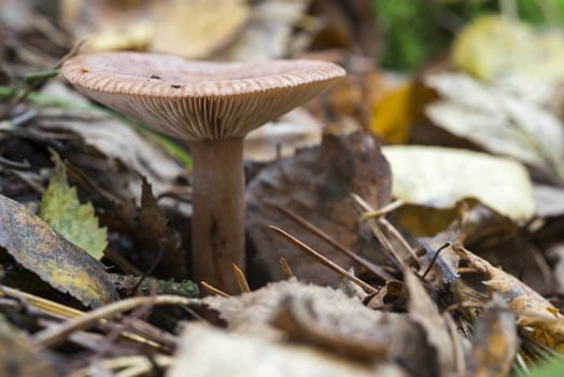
**Question:** What's the distance from my viewpoint to the decaying leaf at <325, 323>? No need to be exact.
**Answer:** 0.16 m

**Question:** Quick one: how much further out is the mushroom at <205, 129> than the thin stick at <103, 312>? No need to be exact.
**Answer:** 0.05 m

**Question:** please estimate depth for the curled dry leaf at <316, 203>
No need to be exact.
**Answer:** 0.24 m

**Question:** Depth of the surface at <424, 98> minus depth of the fallen leaf at <460, 179>? No need to be exact.
**Answer:** 0.08 m

**Question:** which is nearer, the surface at <406, 155> or the surface at <201, 149>
**Answer:** the surface at <201, 149>

**Question:** Need depth of the mushroom stem at <217, 211> from the camera. No need to be exact.
**Answer:** 0.23 m

**Question:** quick q: the surface at <423, 204> under 0.1 m from the cam? True or false?
**Answer:** false

